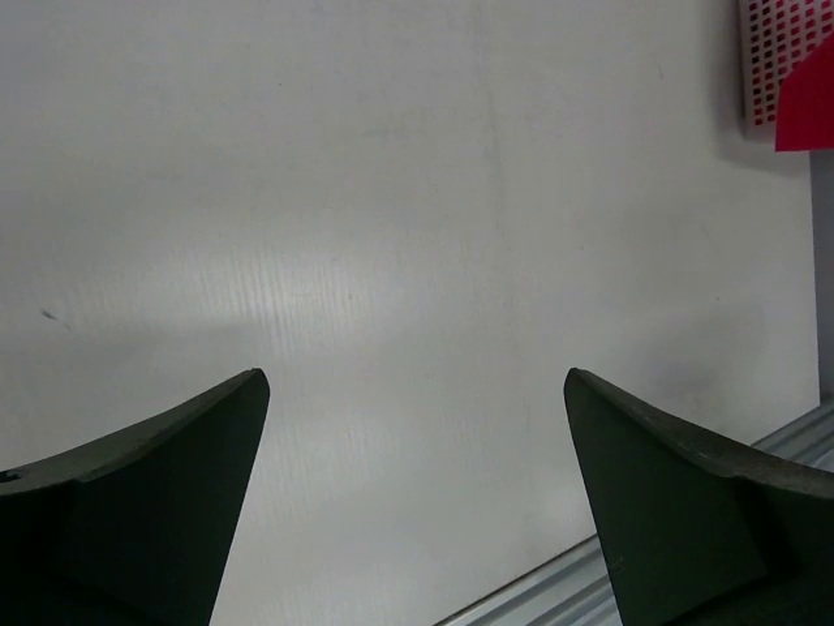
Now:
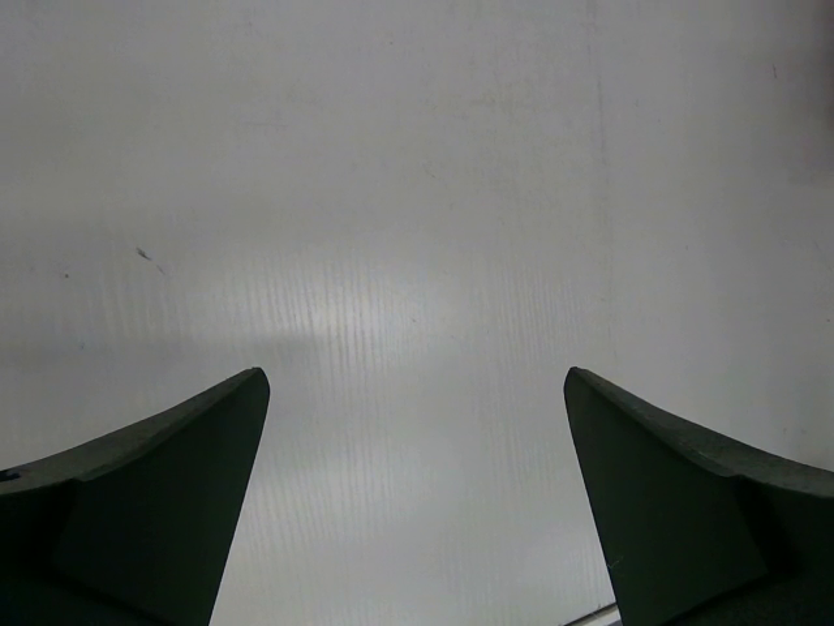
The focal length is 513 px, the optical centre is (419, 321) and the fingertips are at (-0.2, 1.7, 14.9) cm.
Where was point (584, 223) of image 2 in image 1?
[481, 230]
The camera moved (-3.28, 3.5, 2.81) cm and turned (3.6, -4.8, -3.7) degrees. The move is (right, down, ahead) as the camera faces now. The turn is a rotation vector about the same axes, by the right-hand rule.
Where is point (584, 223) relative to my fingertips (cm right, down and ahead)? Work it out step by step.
In image 1: (481, 230)
Lens distortion: small
With the camera's turn undone = (481, 230) rotated by (-3.6, 4.8, 3.7) degrees = (529, 267)
Parallax in x = 529 − 584 = -55 px
Pixels from centre = 529 − 419 = 110 px
Depth = (focal length × move right − pixels from centre × move ahead) / parallax = (513 × (-3.28) − 110 × 2.81) / (-55) = (-1682.64 − 309.1) / (-55) = -1991.74 / (-55) = 36.2 cm
Right of the camera = (x − centre x) × depth / focal length = (584 − 419) × 36.2 / 513 = 11.6 cm
Down from the camera = (y − centre y) × depth / focal length = (223 − 321) × 36.2 / 513 = -6.9 cm
From the fingertips = (right, down, depth) − fingertips = (11.6, -6.9, 36.2) − (-0.2, 1.7, 14.9) = (11.8, -8.6, 21.3) cm
Would closing now pinch that exact spot? no
